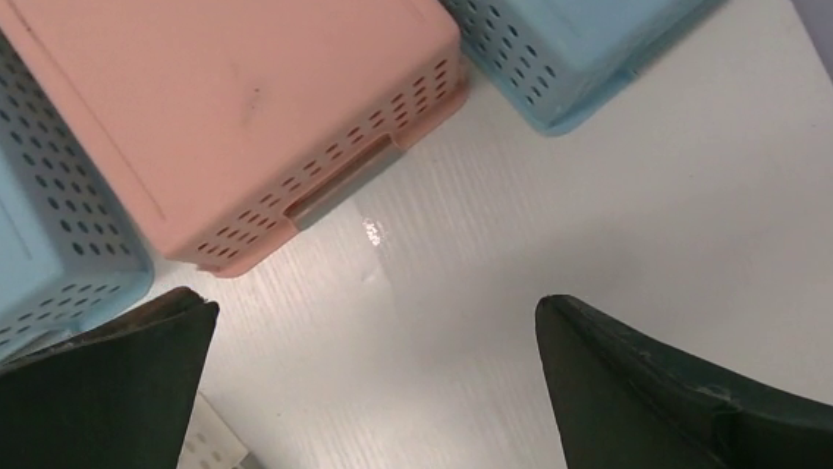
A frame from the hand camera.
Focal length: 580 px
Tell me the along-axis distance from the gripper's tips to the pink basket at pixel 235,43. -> 17.8 cm
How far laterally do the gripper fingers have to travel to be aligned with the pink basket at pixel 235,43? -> 7.4 cm to the left
